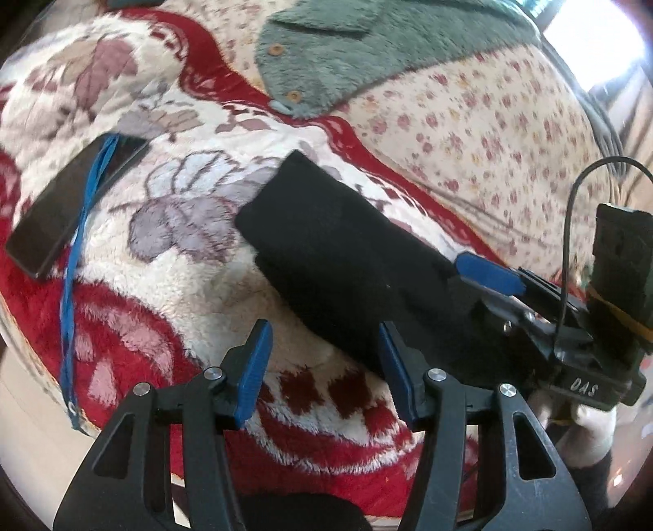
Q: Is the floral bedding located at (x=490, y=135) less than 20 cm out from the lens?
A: No.
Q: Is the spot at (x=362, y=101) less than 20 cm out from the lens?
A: No.
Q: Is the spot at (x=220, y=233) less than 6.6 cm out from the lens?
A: No.
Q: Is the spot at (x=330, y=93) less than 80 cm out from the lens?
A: Yes.
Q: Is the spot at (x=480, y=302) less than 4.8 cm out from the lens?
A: No.
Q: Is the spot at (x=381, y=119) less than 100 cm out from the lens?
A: Yes.
